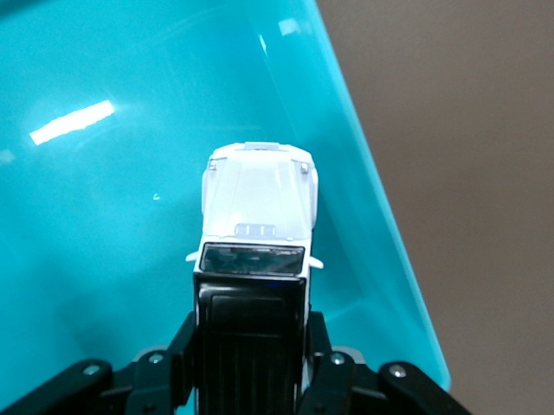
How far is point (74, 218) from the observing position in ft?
0.79

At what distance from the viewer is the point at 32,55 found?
21.7 centimetres

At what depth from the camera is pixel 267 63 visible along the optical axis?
23.7 centimetres

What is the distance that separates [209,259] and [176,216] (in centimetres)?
12.9

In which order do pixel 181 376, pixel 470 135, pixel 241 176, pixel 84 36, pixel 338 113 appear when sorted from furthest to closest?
1. pixel 470 135
2. pixel 84 36
3. pixel 338 113
4. pixel 241 176
5. pixel 181 376

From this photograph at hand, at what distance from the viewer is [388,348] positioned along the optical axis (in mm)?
242

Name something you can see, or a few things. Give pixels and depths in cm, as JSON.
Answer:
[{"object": "turquoise bin", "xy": [104, 259], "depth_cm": 24.8}, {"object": "white jeep toy", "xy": [256, 226], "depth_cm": 13.9}]

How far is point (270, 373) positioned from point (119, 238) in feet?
0.56

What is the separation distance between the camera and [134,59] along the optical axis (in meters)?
0.23

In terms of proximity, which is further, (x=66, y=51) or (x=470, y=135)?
(x=470, y=135)

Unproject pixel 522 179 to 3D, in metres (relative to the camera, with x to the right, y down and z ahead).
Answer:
(0.207, -0.025, 0.282)

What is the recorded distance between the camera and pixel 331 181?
24.8cm

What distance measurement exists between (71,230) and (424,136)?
0.28 metres

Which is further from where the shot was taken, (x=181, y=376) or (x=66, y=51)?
(x=66, y=51)

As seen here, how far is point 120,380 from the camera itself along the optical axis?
109mm

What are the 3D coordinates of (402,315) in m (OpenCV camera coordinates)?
(0.081, 0.070, 0.219)

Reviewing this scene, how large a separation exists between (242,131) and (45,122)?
134 millimetres

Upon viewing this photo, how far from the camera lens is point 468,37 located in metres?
0.25
